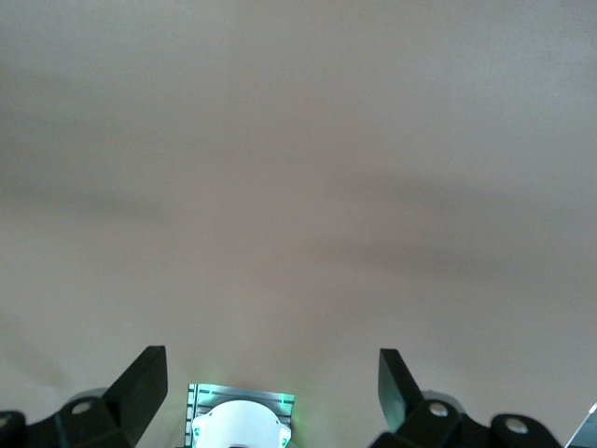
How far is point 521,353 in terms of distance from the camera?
0.619 m

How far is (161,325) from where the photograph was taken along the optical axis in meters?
0.585

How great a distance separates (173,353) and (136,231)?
8.91 inches

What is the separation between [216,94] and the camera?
45.2 centimetres

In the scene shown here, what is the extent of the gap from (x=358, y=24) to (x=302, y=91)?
0.330ft

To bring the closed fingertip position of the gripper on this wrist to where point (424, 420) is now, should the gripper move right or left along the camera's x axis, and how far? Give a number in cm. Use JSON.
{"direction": "right", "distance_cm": 4.5}

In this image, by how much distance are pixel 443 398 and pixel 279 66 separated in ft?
2.048

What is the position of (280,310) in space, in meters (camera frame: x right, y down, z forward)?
(-0.033, 0.136, 0.578)

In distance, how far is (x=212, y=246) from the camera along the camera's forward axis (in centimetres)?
53.3

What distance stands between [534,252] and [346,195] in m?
0.306

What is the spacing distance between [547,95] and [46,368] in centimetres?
87.4

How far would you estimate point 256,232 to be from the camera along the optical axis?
0.525m

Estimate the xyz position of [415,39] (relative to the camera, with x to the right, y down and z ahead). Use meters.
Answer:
(0.139, -0.225, 0.433)

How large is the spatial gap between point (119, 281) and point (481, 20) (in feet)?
1.995

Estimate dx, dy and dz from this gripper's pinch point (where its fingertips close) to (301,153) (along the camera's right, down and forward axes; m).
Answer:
(0.012, -0.156, 0.319)

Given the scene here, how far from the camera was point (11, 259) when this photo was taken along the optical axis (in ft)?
1.750

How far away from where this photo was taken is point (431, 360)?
0.622m

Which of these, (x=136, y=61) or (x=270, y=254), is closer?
(x=136, y=61)

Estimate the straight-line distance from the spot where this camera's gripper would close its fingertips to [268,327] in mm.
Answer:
441

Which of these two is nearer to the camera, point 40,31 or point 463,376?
point 40,31

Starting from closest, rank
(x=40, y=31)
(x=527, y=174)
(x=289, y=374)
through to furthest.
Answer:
(x=40, y=31) < (x=527, y=174) < (x=289, y=374)

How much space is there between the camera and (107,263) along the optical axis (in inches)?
21.26

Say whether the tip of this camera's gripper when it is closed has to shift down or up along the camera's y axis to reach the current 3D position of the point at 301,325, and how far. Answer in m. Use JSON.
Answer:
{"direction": "down", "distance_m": 0.103}

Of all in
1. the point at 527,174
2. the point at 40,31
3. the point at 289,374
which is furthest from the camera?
the point at 289,374

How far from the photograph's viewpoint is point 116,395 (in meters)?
0.114

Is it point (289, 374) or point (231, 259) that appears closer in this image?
point (231, 259)

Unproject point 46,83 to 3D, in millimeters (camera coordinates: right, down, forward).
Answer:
(-316, -176, 444)
